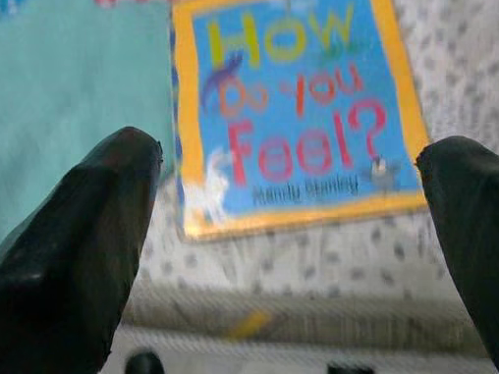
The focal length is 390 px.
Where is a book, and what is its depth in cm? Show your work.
Position in the image: (300, 121)
Endpoints: (175, 112), (413, 82)
Apparent size = √((413 - 175)² + (112 - 82)²) = 240 px
Real size ≈ 17.5 cm
Depth = focal length × real size / apparent size = 390 × 17.5 / 240 = 28.4 cm
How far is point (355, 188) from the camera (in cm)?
25.7
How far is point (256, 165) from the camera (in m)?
0.28
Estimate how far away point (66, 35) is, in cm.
35.5
